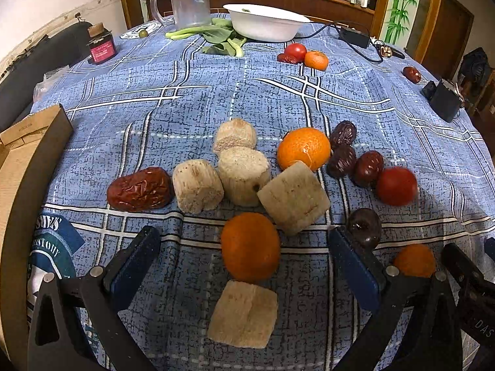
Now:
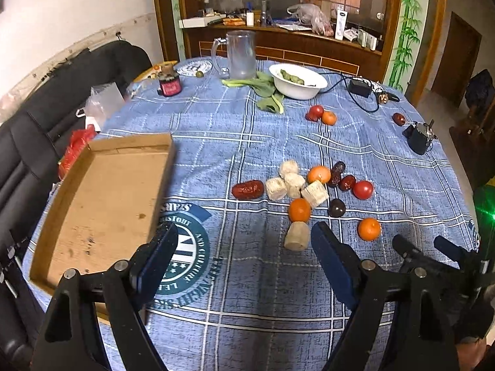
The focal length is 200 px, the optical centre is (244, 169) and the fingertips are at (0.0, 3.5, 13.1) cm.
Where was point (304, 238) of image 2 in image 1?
[257, 331]
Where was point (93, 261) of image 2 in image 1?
out of view
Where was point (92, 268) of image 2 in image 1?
out of view
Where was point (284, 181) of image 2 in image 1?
[216, 168]
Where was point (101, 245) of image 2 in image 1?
out of view
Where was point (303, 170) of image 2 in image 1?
[270, 141]
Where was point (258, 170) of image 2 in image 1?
[176, 146]
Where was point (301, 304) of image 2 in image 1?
out of view
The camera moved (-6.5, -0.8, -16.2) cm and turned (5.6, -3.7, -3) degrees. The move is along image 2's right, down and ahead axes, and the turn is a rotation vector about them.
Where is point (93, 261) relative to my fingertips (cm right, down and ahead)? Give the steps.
Match in image 1: out of view, so can't triangulate
Depth ≈ 19.6 cm
Right of the camera ≈ -20.9 cm
Down from the camera ≈ 12.8 cm
Offset = (right, down, depth) - fingertips = (-20.9, 12.8, 19.6) - (0.0, 3.5, 13.1) = (-20.9, 9.3, 6.5) cm
Between the fingers? no
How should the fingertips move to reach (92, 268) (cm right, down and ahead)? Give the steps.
Match in image 1: out of view, so can't triangulate
Depth ≈ 18.9 cm
Right of the camera ≈ -20.8 cm
Down from the camera ≈ 13.6 cm
Offset = (right, down, depth) - fingertips = (-20.8, 13.6, 18.9) - (0.0, 3.5, 13.1) = (-20.8, 10.1, 5.8) cm
Between the fingers? no
